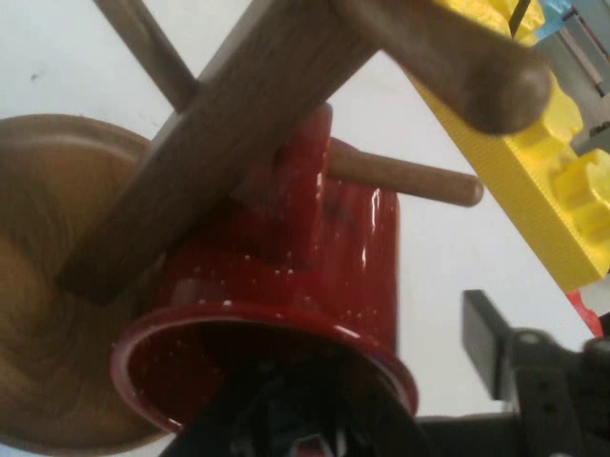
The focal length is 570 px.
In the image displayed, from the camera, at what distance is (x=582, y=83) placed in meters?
2.066

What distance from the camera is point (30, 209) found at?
9.78 inches

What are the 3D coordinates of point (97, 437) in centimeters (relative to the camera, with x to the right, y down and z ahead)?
(-8.1, 8.2, 22.6)

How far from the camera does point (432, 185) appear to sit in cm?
15.1

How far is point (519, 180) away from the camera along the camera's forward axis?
0.712 m

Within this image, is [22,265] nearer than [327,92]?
No

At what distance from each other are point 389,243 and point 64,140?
0.527 feet

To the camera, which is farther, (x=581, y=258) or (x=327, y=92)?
(x=581, y=258)

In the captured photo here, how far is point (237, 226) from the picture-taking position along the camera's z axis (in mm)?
177

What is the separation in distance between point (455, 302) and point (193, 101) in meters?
0.287

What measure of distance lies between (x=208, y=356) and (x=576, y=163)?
0.660 meters

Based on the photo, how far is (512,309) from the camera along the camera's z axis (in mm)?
423

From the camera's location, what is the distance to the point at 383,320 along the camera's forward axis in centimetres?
17.9

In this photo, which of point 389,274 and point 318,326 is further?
point 389,274

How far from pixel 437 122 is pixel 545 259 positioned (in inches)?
13.77

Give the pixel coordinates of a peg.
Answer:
(404, 175)

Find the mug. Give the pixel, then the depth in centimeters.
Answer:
(285, 313), 15.6 centimeters

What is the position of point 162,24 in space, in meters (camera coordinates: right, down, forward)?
(-0.085, -0.122, 0.346)

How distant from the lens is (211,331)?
217 mm
